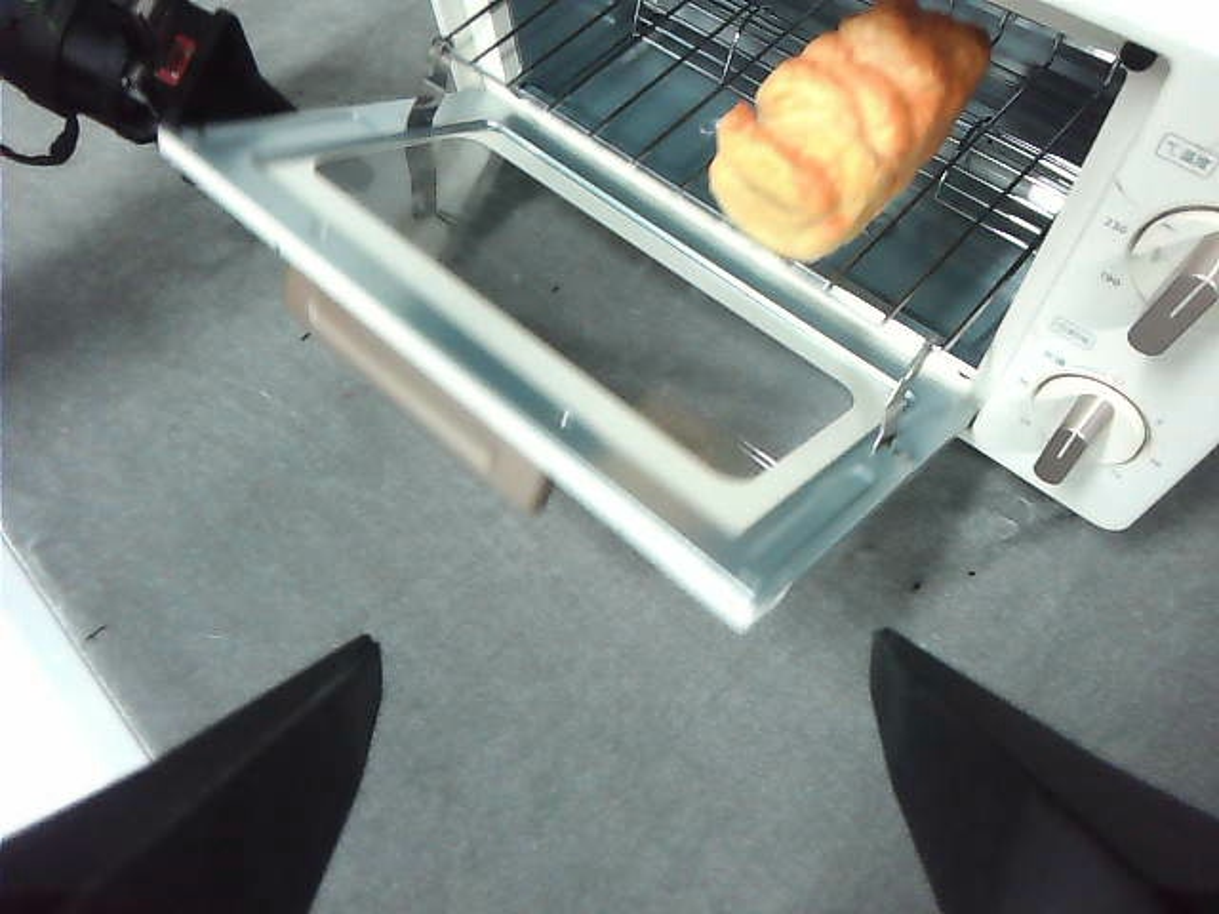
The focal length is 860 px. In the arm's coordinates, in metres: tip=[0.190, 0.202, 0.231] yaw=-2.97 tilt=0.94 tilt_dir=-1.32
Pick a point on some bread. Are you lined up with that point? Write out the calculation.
Bread: at (848, 126)
Going straight down, the gripper lands at: (689, 864)
Gap right in the picture ≈ 0.066 m
Gap up in the picture ≈ 0.209 m
Picture right, in the arm's axes = (cos(yaw), sin(yaw)) = (cos(-2.97), sin(-2.97)) = (-0.985, -0.171)
Picture up, in the arm's axes = (-sin(yaw), cos(yaw)) = (0.171, -0.985)
Move = gap right * picture right + gap up * picture up = 0.066 * (-0.985, -0.171) + 0.209 * (0.171, -0.985) = (-0.029, -0.217) m
New position = tip + move = (0.190, 0.202) + (-0.029, -0.217) = (0.161, -0.015) m
Distance to move = sqrt((-0.029)^2 + (-0.217)^2) = 0.219 m
Lined up (within 0.02 m)? 0.219 >= 0.02, so no
